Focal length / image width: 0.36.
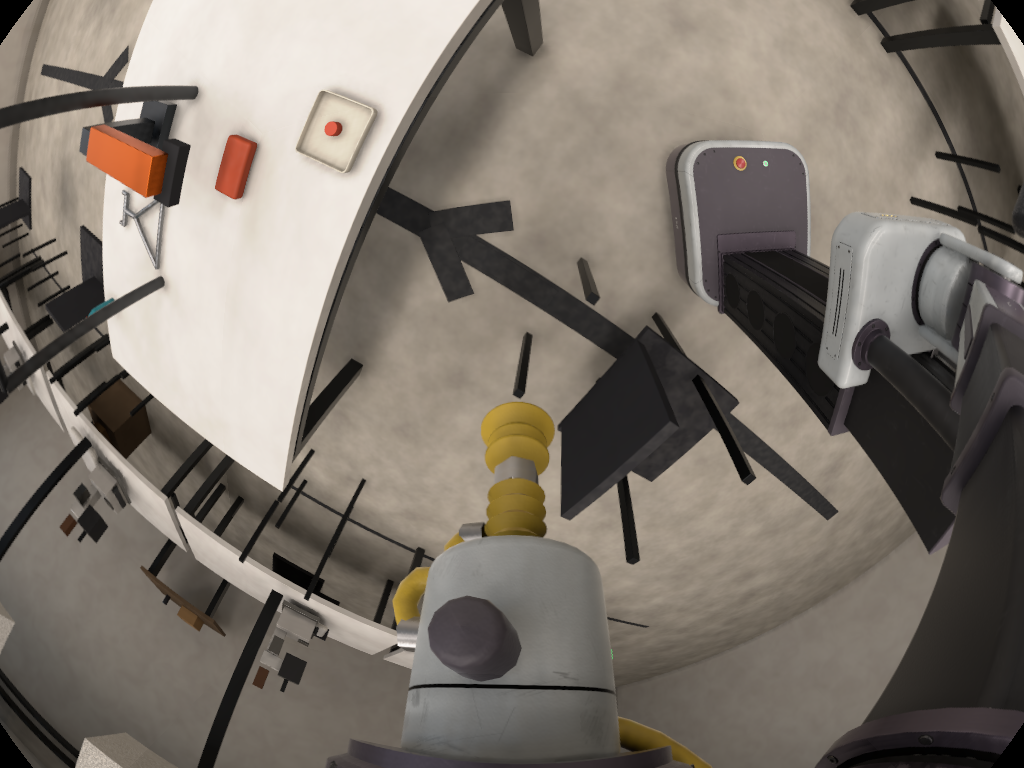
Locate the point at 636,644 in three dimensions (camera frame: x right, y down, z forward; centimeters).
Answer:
(146.1, 305.7, 342.5)

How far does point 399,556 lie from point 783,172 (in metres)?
3.27

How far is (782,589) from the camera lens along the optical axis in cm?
265.2

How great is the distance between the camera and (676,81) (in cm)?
90.5

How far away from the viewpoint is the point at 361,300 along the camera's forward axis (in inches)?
59.27

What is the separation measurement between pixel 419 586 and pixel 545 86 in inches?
55.76

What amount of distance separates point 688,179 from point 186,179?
1.37m

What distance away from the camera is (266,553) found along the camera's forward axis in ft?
10.53

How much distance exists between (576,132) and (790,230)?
80.9cm

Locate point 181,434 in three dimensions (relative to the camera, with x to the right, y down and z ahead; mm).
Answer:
(-2876, 439, 2293)

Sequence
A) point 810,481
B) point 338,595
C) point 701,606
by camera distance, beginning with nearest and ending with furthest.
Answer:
point 810,481
point 701,606
point 338,595

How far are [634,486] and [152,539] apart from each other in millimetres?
5556

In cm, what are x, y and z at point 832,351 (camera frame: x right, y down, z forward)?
(52.4, -5.3, 44.4)

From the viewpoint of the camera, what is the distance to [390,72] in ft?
1.48

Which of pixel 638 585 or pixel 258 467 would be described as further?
pixel 638 585

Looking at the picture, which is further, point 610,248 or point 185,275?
point 610,248

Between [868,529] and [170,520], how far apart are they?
5.76m

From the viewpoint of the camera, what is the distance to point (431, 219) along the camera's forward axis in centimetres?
128.7

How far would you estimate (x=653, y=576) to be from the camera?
2.48 metres

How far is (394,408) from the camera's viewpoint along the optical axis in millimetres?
1810

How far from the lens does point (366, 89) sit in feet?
1.53

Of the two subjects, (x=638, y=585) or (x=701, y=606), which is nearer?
(x=638, y=585)

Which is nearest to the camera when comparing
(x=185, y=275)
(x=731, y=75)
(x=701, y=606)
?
(x=185, y=275)
